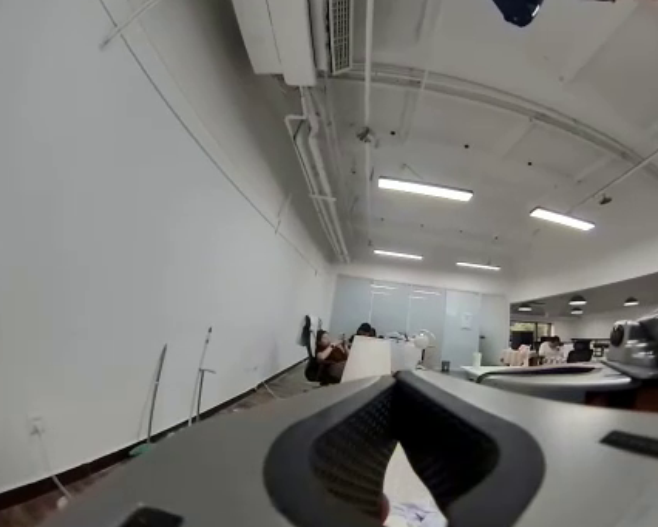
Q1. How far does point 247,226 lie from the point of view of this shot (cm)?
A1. ~230.9 cm

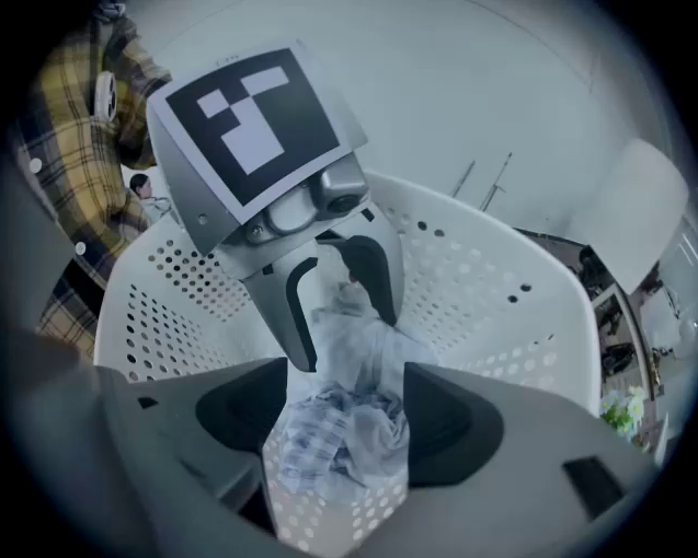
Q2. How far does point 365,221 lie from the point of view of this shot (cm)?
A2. ~12.5 cm

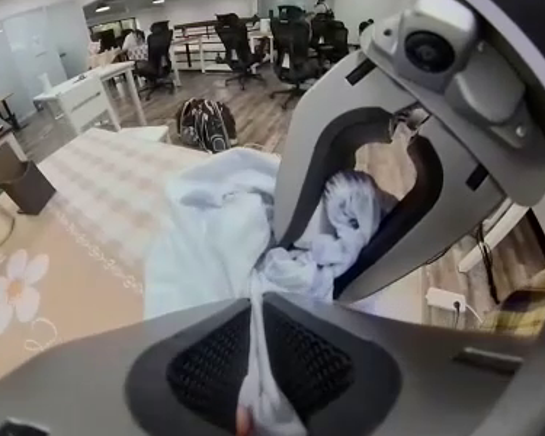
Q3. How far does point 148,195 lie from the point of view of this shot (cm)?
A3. ~37.9 cm

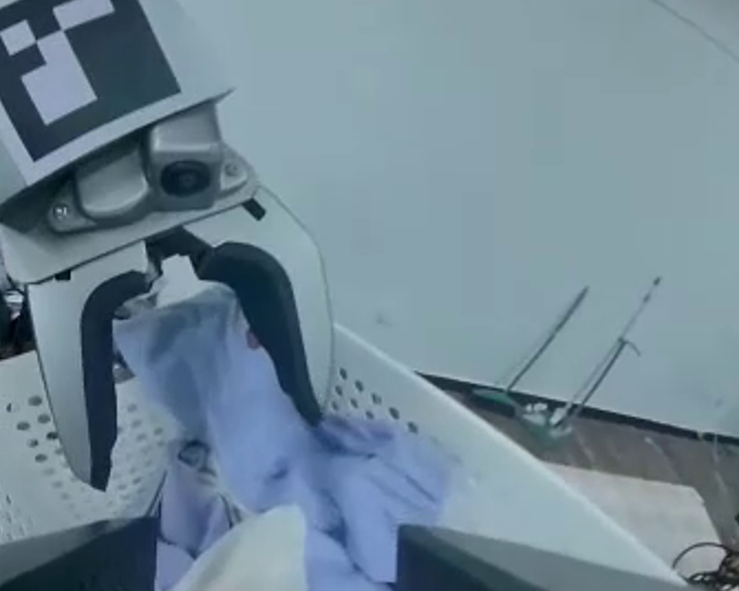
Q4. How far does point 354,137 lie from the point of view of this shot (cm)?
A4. ~128.3 cm

